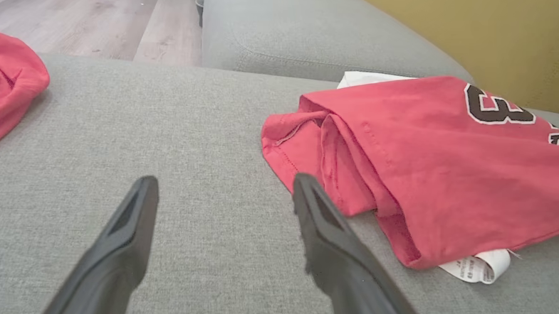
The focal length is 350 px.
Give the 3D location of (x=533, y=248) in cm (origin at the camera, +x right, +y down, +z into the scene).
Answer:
(18.9, 6.9, 28.7)

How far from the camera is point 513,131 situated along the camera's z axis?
35.4cm

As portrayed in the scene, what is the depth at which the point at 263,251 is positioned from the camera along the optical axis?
22.1 cm

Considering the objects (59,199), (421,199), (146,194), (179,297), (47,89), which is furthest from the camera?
(47,89)

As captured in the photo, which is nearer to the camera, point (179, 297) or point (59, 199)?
point (179, 297)

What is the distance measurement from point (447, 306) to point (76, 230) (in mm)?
231

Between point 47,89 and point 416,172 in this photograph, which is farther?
point 47,89

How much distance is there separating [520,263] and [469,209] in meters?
0.055

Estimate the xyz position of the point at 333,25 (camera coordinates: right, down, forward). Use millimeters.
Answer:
(118, -297, 808)

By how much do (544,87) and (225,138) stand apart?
740 millimetres

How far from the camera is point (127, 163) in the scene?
0.821 ft

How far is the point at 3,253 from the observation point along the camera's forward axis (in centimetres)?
17.2

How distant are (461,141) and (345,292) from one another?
0.836 feet

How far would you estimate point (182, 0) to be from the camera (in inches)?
85.90

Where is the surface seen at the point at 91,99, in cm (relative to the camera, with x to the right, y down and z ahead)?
(-18.1, -5.6, 31.3)

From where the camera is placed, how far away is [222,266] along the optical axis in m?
0.205

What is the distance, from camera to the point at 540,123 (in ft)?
1.211

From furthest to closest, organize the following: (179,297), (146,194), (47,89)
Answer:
(47,89) → (179,297) → (146,194)

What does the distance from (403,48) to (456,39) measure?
23.7 cm

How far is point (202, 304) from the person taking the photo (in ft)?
0.606

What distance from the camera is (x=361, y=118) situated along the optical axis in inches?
11.44

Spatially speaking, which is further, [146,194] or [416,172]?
[416,172]

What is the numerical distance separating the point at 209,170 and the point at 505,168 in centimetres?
22.5
